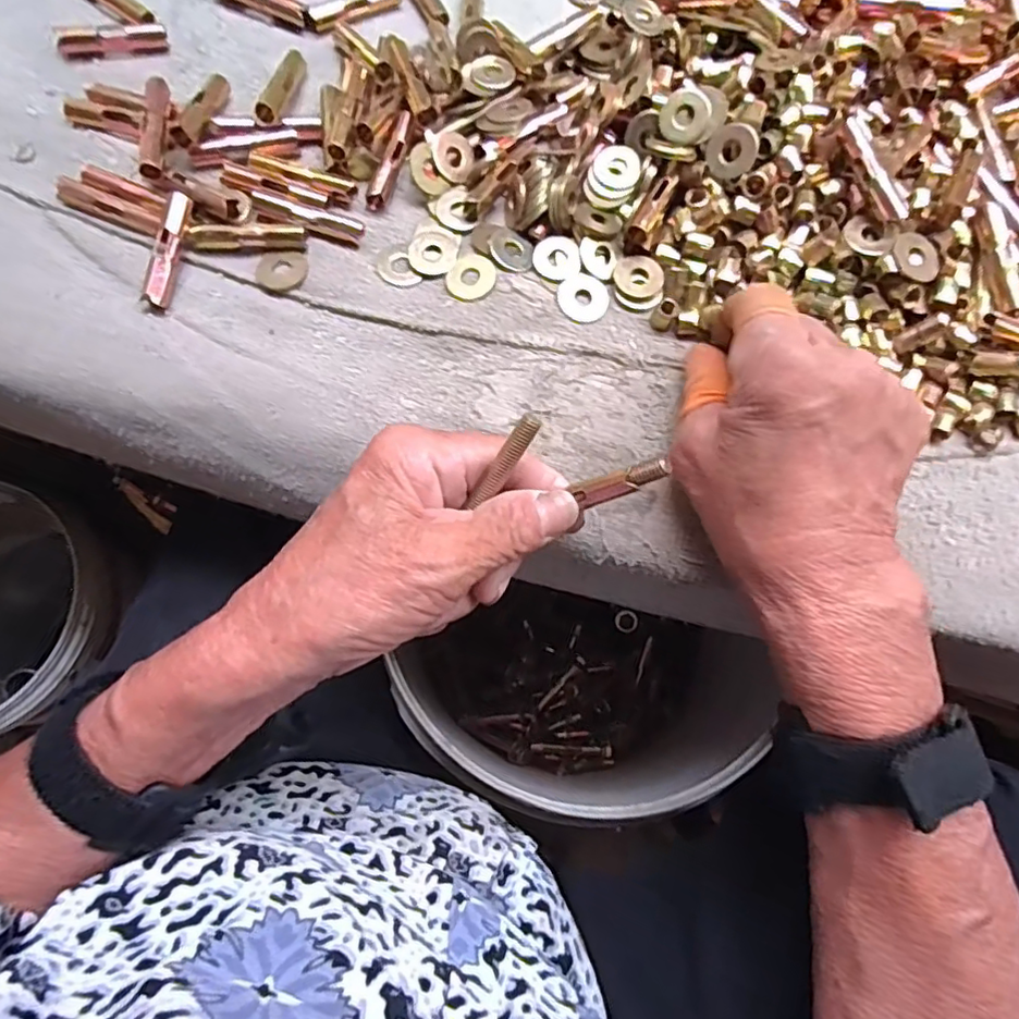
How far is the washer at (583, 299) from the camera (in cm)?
28.3
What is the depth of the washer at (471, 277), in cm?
28.0
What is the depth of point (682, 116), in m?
0.280
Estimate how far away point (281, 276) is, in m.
0.276
